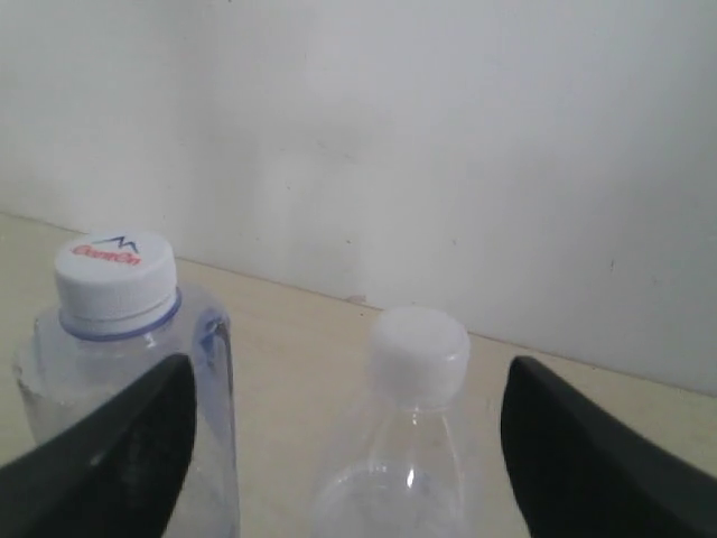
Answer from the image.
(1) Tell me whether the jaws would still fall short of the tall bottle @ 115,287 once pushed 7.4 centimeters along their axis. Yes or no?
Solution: no
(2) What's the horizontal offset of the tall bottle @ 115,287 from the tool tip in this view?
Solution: 0.064 meters left, roughly.
